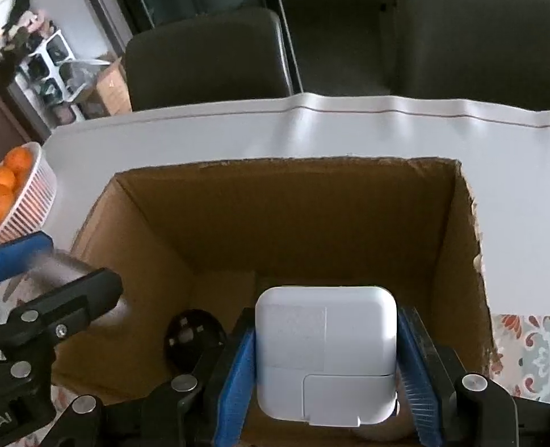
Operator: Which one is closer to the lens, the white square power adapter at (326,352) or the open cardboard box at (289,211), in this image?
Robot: white square power adapter
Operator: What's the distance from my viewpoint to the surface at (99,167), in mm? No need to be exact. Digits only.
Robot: 548
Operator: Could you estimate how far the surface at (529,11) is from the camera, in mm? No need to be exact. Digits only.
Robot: 394
